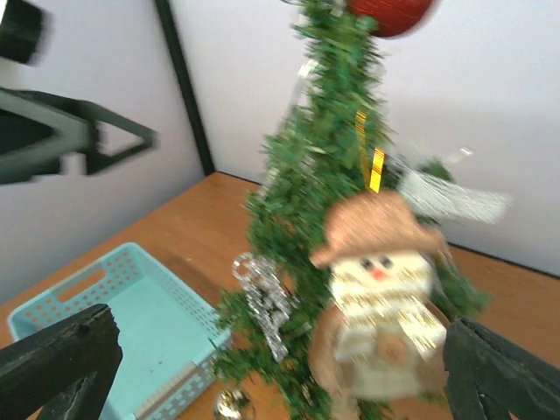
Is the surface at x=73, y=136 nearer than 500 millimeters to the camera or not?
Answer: yep
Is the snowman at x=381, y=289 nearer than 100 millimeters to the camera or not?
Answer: nope
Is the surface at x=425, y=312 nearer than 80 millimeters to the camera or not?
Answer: nope
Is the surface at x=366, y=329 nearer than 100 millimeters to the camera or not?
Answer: nope
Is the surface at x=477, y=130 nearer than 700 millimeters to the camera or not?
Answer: yep
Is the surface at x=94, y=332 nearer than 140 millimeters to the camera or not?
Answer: yep
